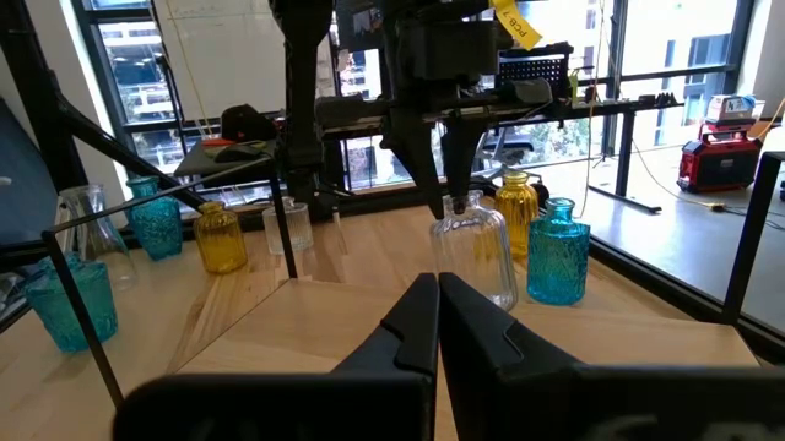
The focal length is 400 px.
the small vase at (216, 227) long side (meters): 0.10
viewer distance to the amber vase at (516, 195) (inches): 21
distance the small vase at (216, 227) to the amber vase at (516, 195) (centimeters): 42
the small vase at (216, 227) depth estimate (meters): 0.56
